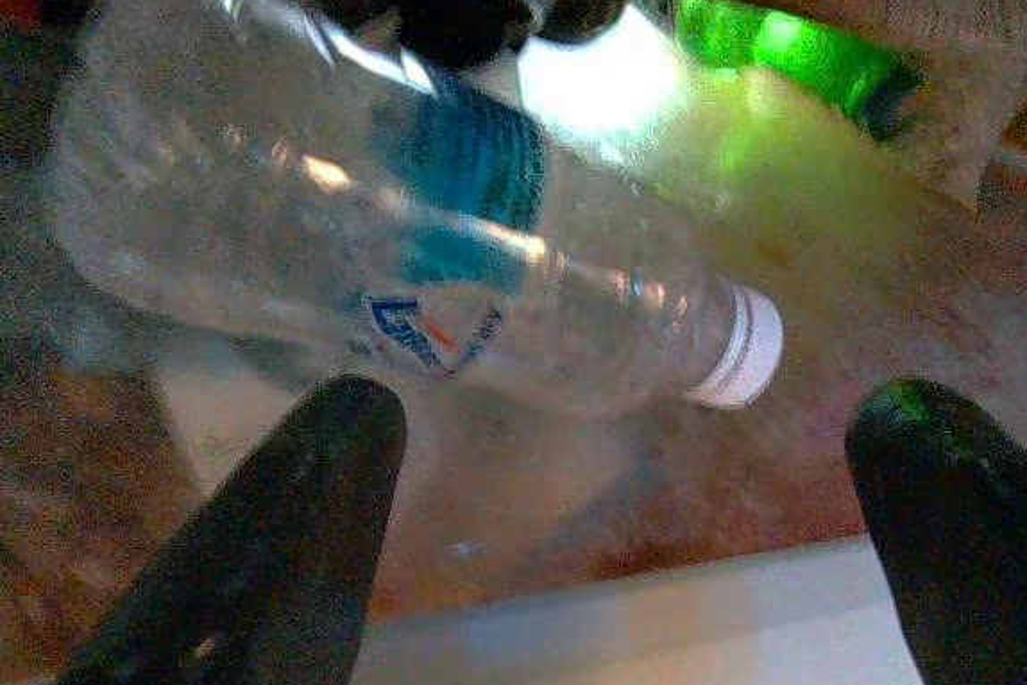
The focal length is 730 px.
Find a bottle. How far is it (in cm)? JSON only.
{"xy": [263, 176], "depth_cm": 11.1}
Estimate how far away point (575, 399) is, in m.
0.150
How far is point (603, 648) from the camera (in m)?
0.131
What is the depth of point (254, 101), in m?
0.111
